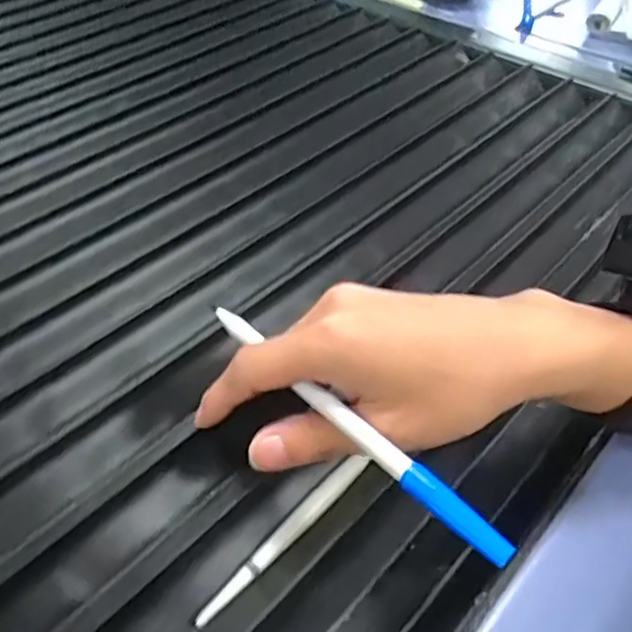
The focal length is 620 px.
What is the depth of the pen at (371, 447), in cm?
26.1
